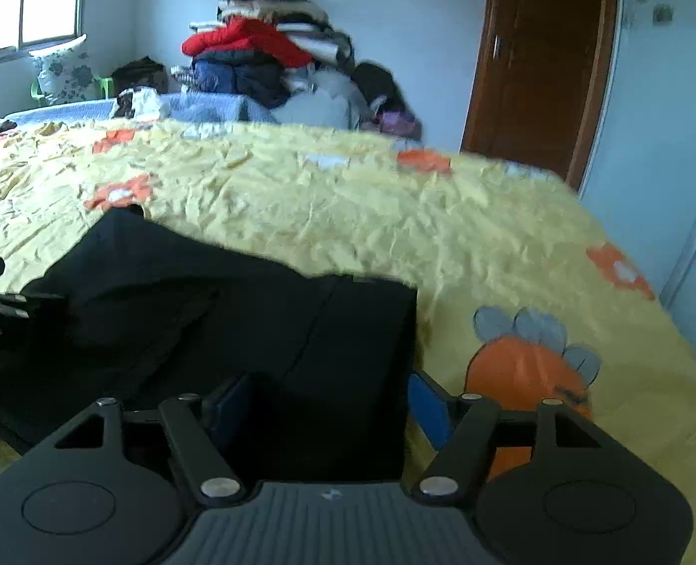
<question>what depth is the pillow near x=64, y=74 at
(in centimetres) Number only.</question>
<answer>149.4</answer>
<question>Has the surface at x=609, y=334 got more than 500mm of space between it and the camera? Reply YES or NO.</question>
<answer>NO</answer>
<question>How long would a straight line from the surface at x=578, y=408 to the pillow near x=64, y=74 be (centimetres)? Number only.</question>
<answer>263.7</answer>
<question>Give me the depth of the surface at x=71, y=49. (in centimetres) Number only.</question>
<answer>147.7</answer>
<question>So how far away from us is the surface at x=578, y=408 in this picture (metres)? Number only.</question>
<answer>0.185</answer>
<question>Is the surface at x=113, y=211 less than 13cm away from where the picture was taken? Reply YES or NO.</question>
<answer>NO</answer>
